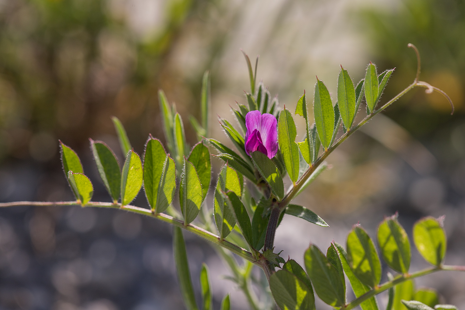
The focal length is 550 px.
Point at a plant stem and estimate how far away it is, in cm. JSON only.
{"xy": [336, 145], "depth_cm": 15.8}
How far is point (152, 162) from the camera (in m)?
0.17
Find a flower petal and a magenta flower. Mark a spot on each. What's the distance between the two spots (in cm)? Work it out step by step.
Flower petal: at (269, 134), depth ≈ 15.4 cm
Magenta flower: at (261, 133), depth ≈ 15.5 cm
Difference across the image ≈ 0.2 cm
Depth difference = 15.5 - 15.4 = 0.1 cm
Distance = sqrt(difference across the image^2 + depth difference^2) = sqrt(0.2^2 + 0.1^2) = 0.2 cm
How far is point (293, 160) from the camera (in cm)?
15.7
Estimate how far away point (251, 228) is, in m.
0.16
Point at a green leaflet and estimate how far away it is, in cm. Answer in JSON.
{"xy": [220, 202], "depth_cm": 15.5}
